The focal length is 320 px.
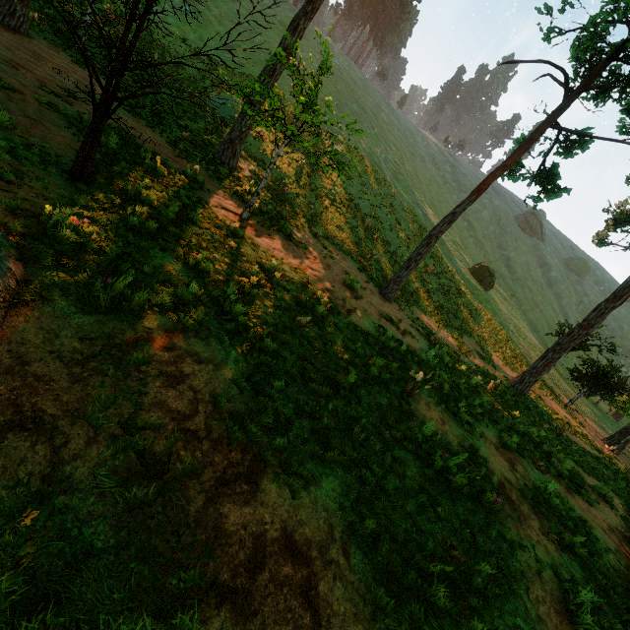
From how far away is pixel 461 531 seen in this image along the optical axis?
496 centimetres

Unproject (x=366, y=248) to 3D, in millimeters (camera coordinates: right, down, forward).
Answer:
(3530, -4538, 21516)

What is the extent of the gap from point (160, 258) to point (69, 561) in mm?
4469

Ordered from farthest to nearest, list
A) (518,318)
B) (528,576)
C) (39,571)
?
(518,318) > (528,576) > (39,571)

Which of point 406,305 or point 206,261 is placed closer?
point 206,261

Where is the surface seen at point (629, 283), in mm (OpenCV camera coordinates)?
(15757, -1553, 15781)

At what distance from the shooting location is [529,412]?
51.7 ft

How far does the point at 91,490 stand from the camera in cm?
268

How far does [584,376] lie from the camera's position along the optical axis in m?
26.6

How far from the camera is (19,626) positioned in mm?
2039

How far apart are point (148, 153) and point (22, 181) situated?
16.1 ft

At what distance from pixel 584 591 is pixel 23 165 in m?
11.2

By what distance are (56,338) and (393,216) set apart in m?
30.9

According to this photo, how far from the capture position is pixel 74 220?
4.60 m

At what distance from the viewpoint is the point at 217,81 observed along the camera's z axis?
26953mm

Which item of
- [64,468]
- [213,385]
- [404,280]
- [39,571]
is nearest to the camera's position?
[39,571]

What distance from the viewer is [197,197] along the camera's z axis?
30.3ft

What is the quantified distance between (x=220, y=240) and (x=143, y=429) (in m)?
5.51

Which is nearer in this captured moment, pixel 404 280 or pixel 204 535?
pixel 204 535

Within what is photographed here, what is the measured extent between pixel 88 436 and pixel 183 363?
53.8 inches

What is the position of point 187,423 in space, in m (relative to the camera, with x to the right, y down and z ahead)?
(-1.44, 1.23, 3.55)

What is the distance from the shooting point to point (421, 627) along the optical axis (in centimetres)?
351

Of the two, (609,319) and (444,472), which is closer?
(444,472)
